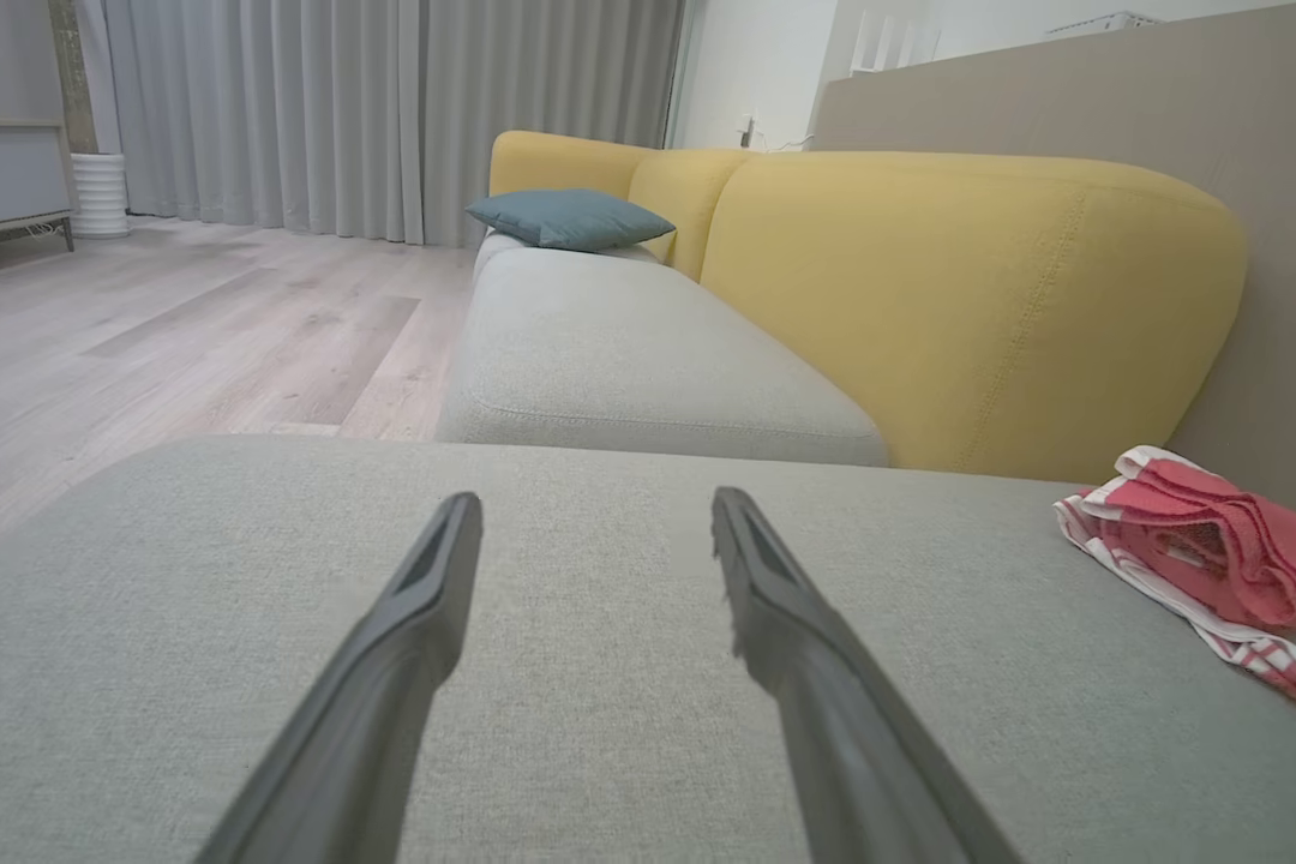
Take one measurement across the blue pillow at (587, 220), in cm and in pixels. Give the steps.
Actual size: about 57.2 cm
Opposite edges: (479, 220), (665, 220)
Size in pixels = 665 - 479 = 186 px
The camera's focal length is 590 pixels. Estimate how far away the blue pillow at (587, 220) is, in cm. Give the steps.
Distance = focal length * actual size / size in pixels = 590 * 57.2 / 186 = 181.4 cm
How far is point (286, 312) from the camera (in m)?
1.949
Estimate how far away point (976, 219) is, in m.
0.687
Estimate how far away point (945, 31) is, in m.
1.555
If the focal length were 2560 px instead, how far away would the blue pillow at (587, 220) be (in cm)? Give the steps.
Distance = focal length * actual size / size in pixels = 2560 * 57.2 / 186 = 787.3 cm
